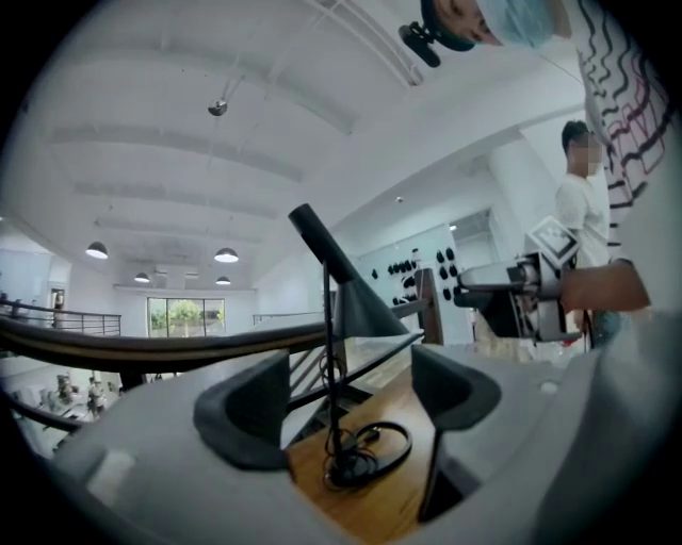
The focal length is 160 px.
- farther item, the spot at pixel (442, 199) vs the spot at pixel (278, 238): the spot at pixel (278, 238)
- sensor-to-spot at pixel (377, 129) distance: 1.71 m
- proximity winner the spot at pixel (244, 297) vs the spot at pixel (401, 290): the spot at pixel (401, 290)
- nearest pick (the spot at pixel (383, 346), the spot at pixel (313, 131)): the spot at pixel (313, 131)
